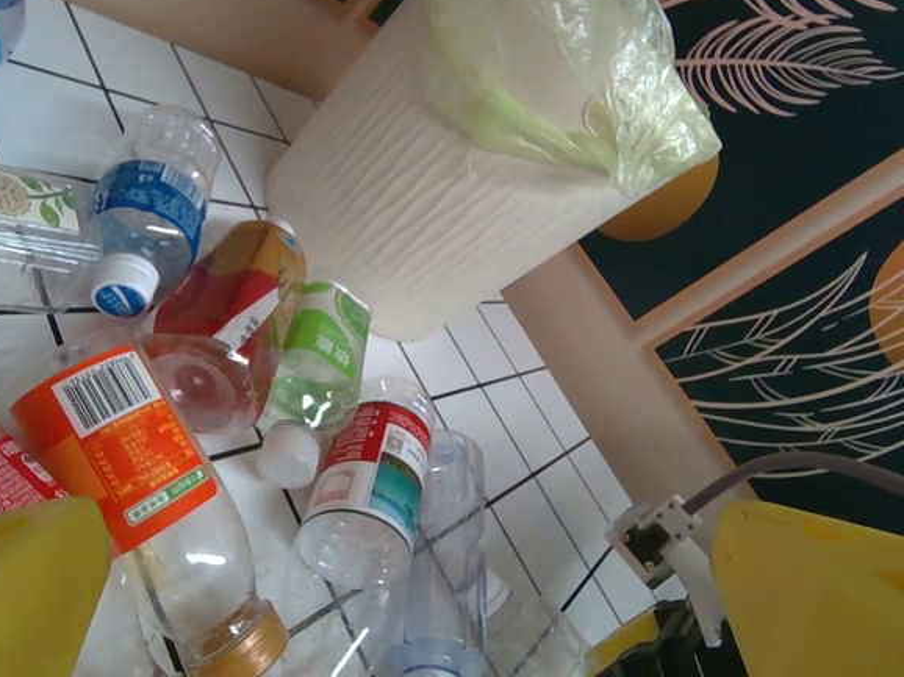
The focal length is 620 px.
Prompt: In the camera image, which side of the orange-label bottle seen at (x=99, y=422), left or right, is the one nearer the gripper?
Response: right

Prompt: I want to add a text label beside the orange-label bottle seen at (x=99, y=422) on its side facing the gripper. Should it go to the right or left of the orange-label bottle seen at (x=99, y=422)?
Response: right

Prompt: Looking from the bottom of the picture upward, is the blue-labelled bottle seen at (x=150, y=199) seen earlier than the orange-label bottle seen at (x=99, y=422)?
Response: no

